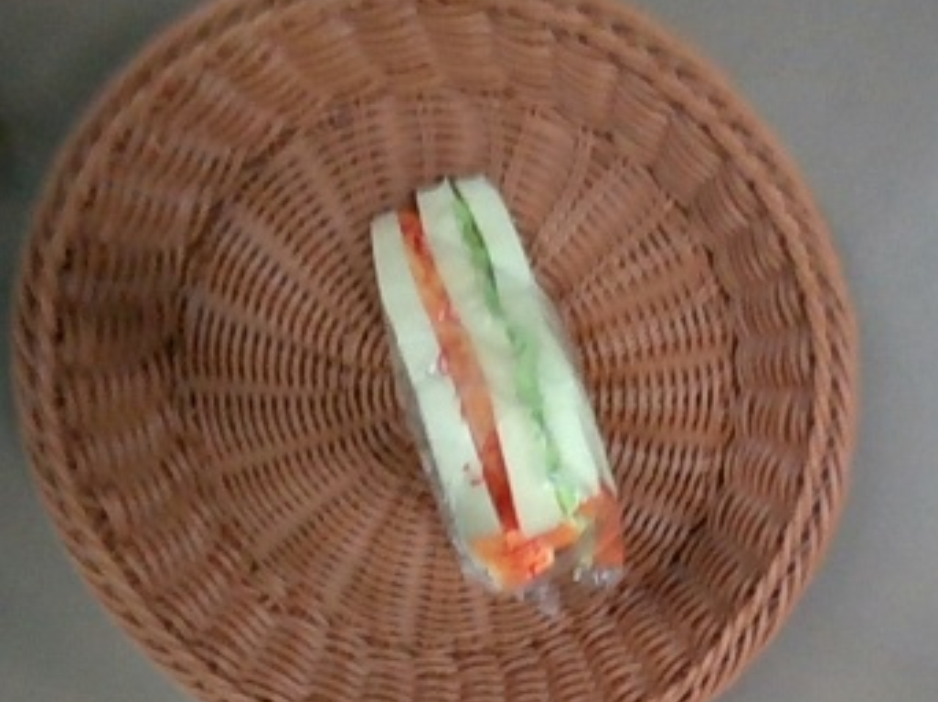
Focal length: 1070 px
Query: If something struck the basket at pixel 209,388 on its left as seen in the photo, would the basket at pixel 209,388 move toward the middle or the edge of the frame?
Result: the middle
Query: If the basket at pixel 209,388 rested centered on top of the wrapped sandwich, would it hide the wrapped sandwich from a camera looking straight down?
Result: yes
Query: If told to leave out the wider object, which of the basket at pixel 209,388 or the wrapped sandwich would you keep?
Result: the wrapped sandwich
